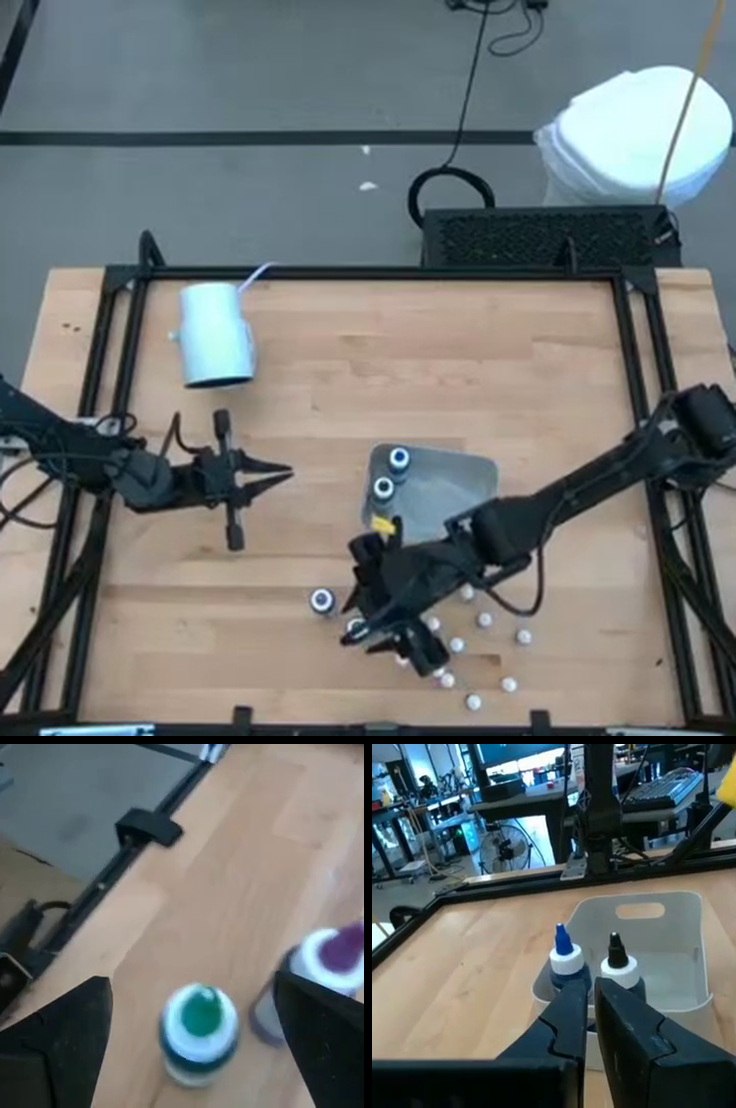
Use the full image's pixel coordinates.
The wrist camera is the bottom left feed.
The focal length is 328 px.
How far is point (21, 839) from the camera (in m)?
1.285
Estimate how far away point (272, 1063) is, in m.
0.196
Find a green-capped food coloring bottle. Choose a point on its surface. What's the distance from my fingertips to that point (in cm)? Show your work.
Where the fingertips would meet: at (197, 985), depth ≈ 10.9 cm
Green-capped food coloring bottle: at (197, 1027), depth ≈ 11.1 cm
Ahead = object depth - fingertip depth = 11.1 - 10.9 = 0.2 cm
Right of the fingertips ≈ 0.0 cm
Down from the fingertips ≈ 1.4 cm
Straight-line distance = sqrt(ahead^2 + right^2 + down^2) = sqrt(0.2^2 + 0.0^2 + 1.4^2) = 1.4 cm
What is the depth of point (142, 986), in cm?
22.3
